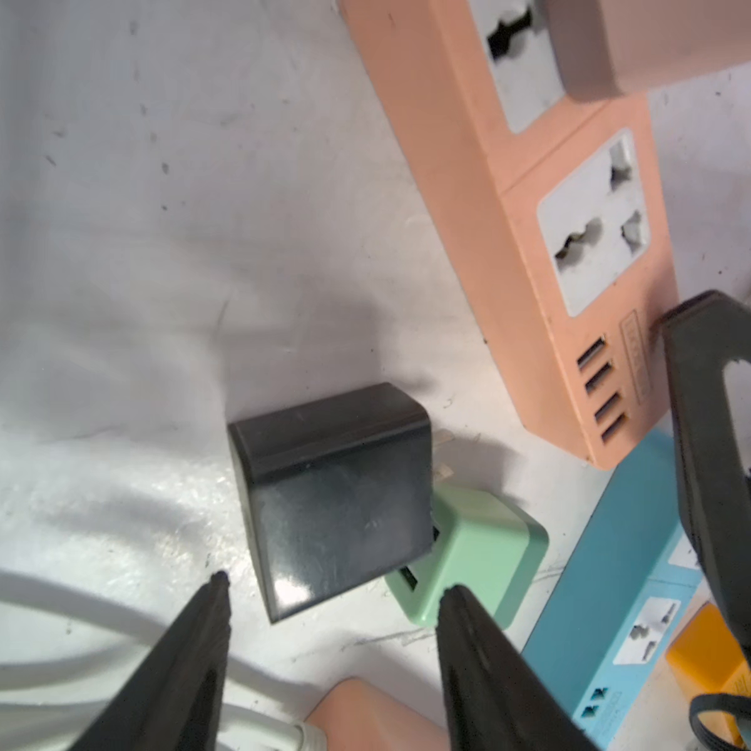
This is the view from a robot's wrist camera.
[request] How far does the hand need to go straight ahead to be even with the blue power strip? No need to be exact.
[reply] 0.06 metres
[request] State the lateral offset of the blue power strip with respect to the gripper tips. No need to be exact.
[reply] right by 0.12 metres
